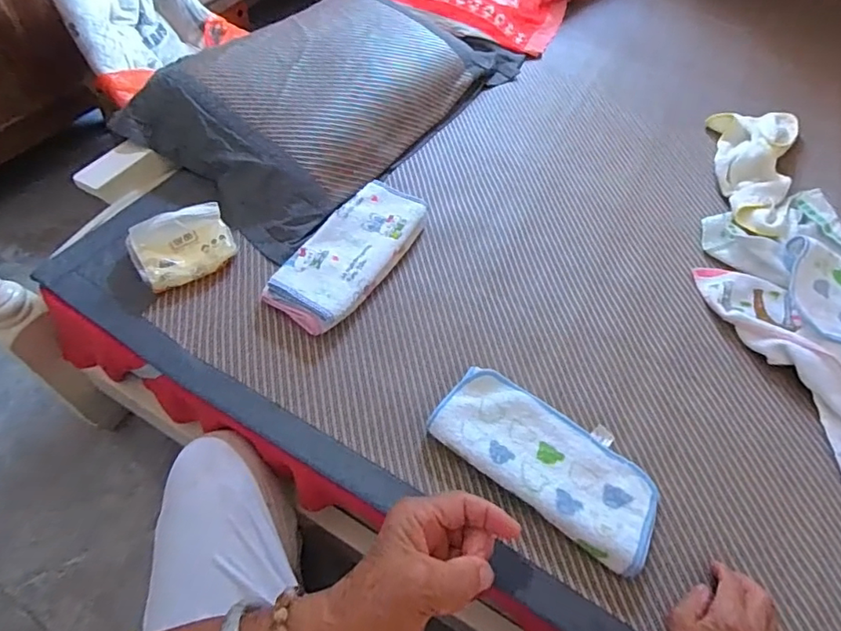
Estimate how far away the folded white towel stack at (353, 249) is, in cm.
74.6
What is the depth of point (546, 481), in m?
0.558
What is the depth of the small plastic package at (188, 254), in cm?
70.6
